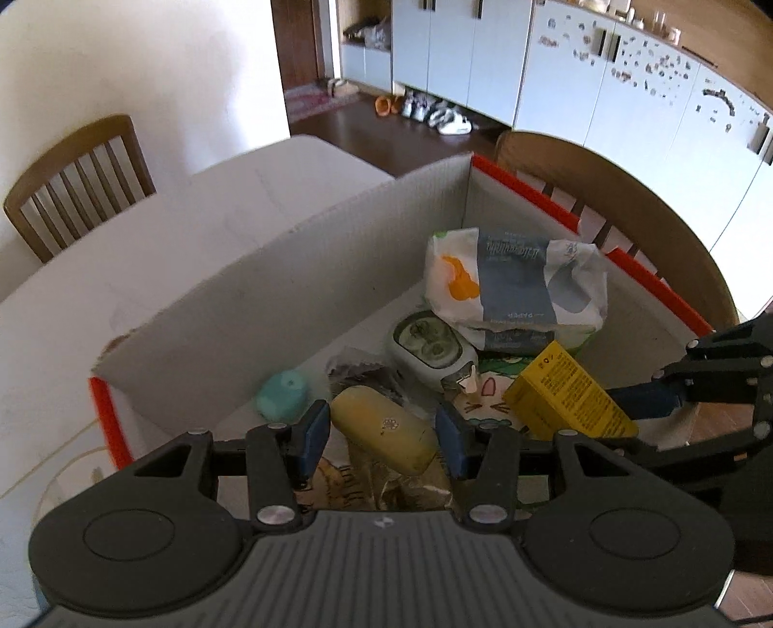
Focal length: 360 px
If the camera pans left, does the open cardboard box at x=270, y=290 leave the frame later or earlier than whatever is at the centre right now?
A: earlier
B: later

B

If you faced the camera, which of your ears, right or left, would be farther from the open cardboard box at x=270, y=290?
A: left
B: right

A

